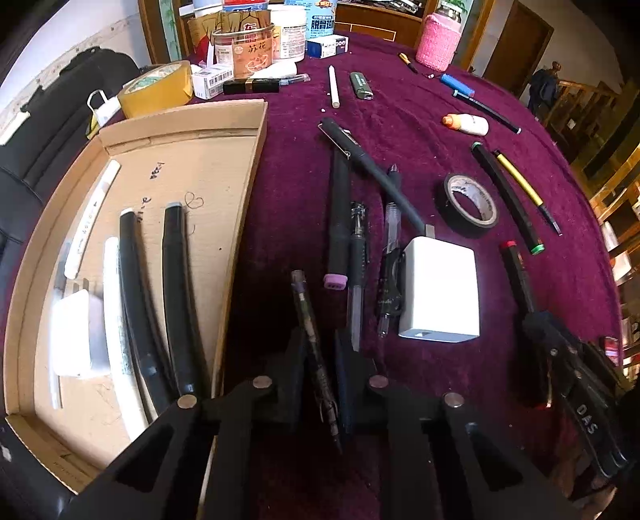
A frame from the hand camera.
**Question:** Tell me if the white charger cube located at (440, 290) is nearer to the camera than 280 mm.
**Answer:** Yes.

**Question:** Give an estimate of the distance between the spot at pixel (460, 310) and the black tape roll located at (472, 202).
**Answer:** 128 mm.

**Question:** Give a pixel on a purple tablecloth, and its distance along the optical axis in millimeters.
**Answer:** (288, 132), 208 mm

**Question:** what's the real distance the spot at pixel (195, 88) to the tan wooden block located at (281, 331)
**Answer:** I can't answer that: there isn't a tan wooden block in the photo.

